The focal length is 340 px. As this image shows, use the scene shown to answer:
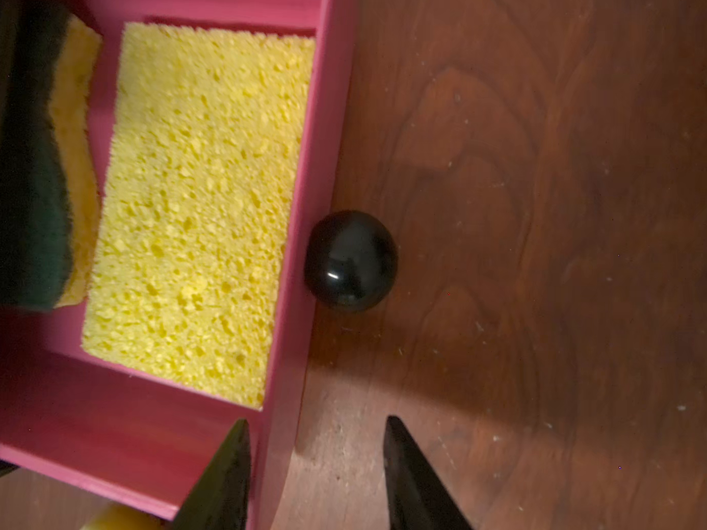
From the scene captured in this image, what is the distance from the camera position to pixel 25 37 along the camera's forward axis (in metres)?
0.11

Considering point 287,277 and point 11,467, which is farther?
point 11,467

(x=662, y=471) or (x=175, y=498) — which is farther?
(x=662, y=471)

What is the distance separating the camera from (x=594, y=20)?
118mm

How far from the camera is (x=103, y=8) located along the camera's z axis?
0.12 m

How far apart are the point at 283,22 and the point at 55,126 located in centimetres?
9.0

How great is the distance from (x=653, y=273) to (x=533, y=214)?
0.04 meters

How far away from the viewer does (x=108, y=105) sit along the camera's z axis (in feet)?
0.41

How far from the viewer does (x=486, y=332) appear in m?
0.13

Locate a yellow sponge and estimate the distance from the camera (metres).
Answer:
[195,208], 0.117 metres

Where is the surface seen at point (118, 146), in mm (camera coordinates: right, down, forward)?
(-90, -42, 120)

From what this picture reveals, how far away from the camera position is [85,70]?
12.1 centimetres

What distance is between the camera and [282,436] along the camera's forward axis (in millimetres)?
105

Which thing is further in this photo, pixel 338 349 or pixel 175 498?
pixel 338 349

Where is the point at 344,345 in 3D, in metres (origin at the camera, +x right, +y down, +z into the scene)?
(-0.004, 0.029, 0.135)

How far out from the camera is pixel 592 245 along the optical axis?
0.399 feet
